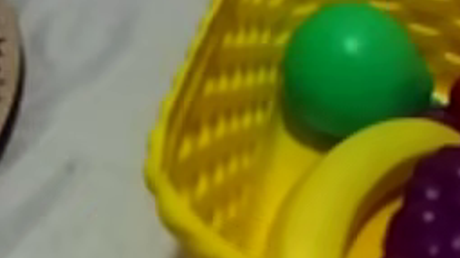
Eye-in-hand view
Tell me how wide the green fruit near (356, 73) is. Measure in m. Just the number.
0.067
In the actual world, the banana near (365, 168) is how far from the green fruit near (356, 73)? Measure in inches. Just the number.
1.8
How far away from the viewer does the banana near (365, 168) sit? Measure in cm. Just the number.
31.0
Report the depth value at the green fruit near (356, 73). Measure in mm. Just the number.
318
